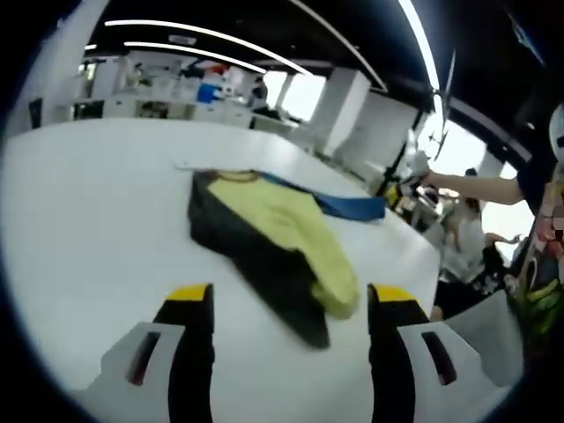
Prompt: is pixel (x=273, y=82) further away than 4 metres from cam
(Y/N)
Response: Y

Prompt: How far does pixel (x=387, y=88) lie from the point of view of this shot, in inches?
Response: 145.5

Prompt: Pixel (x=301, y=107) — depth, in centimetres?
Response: 503.8

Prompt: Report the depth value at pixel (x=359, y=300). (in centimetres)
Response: 25.0

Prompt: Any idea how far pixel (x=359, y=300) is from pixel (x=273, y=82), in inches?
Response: 275.1

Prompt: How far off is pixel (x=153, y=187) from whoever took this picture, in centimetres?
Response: 29.2

